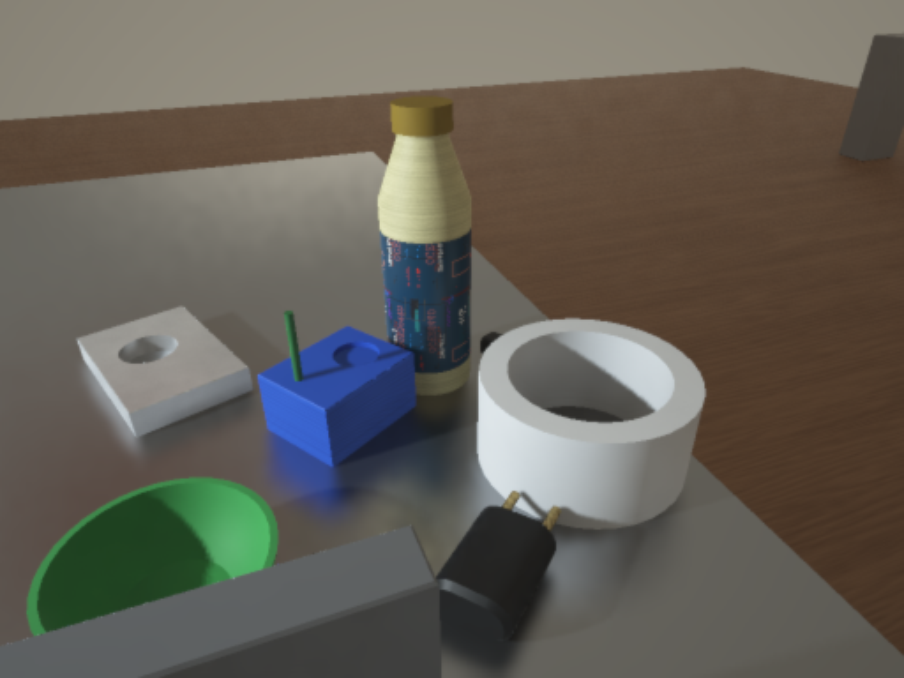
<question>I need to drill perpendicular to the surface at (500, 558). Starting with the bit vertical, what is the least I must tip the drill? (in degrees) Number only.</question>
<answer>1</answer>
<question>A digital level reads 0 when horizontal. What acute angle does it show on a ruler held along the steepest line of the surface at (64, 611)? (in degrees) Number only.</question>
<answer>61</answer>
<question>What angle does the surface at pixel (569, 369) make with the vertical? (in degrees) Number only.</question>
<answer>0</answer>
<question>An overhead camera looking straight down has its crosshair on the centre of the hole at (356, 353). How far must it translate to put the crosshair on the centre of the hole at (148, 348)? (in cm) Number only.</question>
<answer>13.6</answer>
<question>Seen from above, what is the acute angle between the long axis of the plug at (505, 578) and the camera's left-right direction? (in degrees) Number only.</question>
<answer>61</answer>
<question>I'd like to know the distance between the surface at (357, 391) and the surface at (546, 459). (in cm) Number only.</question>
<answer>9.9</answer>
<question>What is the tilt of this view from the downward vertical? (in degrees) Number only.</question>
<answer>59</answer>
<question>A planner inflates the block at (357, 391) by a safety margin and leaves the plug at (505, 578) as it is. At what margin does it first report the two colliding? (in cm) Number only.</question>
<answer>8.2</answer>
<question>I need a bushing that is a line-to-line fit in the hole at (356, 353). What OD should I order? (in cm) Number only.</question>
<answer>2.5</answer>
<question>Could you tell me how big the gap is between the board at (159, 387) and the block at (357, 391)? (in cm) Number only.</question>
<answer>3.6</answer>
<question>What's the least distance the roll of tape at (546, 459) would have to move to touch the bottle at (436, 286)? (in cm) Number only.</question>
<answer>3.1</answer>
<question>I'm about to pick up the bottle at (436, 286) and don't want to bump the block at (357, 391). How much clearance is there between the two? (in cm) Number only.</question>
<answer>0.7</answer>
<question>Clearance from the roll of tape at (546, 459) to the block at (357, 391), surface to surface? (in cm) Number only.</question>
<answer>4.2</answer>
